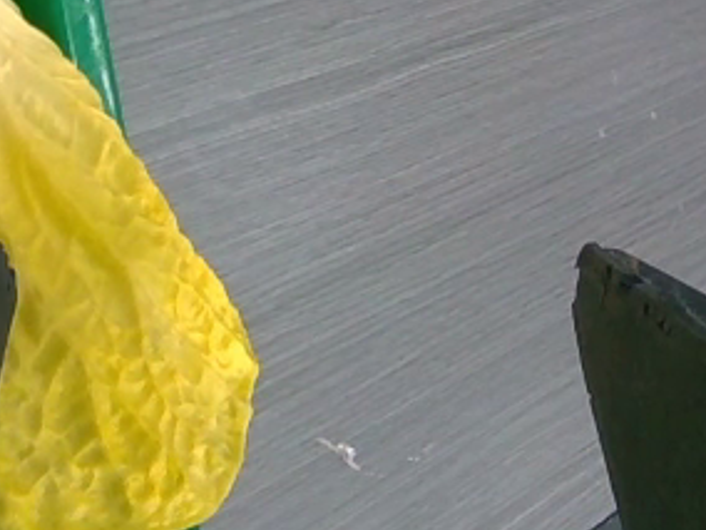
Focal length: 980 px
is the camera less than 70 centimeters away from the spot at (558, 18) Yes.
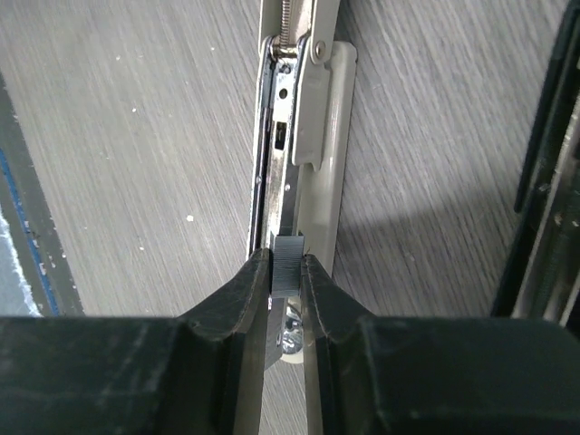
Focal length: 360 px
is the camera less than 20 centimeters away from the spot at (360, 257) Yes.
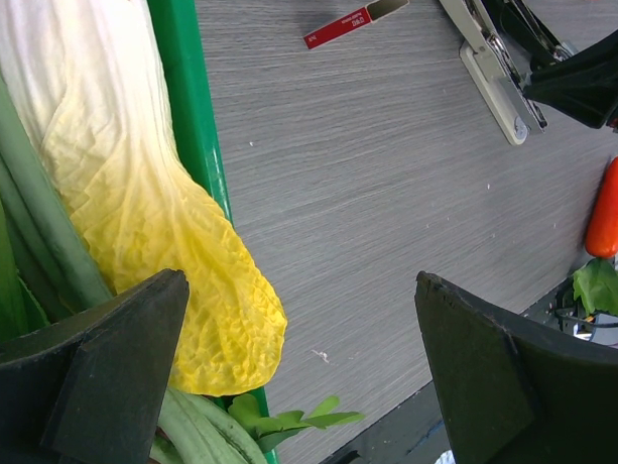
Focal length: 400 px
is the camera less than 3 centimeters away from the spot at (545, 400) No.
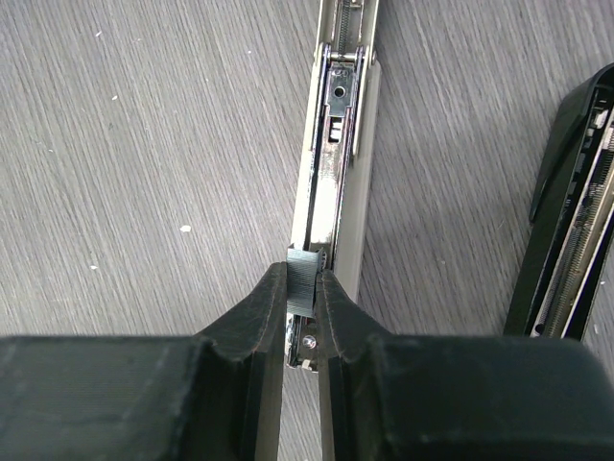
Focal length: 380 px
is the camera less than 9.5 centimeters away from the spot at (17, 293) No.
